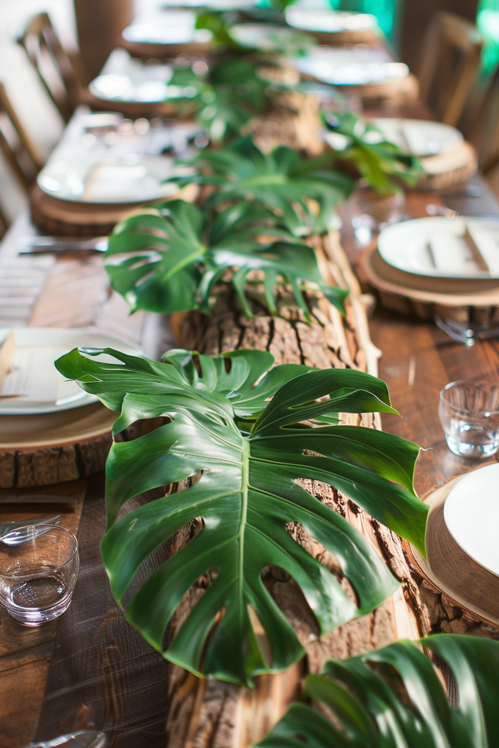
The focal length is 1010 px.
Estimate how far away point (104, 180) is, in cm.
184.2
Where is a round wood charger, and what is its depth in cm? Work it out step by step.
Location: (87, 213)
Endpoints: (33, 219), (194, 198)
Apparent span = √((194 - 33)² + (219 - 198)²) = 162 px
Actual span ≈ 27.9 cm
Depth = focal length · actual span / apparent span = 1010 · 27.9 / 162 = 173.9 cm
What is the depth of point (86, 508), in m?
1.211
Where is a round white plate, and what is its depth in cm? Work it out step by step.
Location: (350, 65)
Endpoints: (292, 61), (407, 69)
Apparent span = √((407 - 292)² + (69 - 61)²) = 115 px
Actual span ≈ 30.6 cm
Depth = focal length · actual span / apparent span = 1010 · 30.6 / 115 = 268.7 cm
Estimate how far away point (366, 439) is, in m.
1.109
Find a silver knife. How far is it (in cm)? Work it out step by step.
Location: (62, 245)
Endpoints: (19, 245), (107, 244)
Apparent span = √((107 - 19)² + (245 - 244)²) = 88 px
Actual span ≈ 14.5 cm
Depth = focal length · actual span / apparent span = 1010 · 14.5 / 88 = 166.4 cm
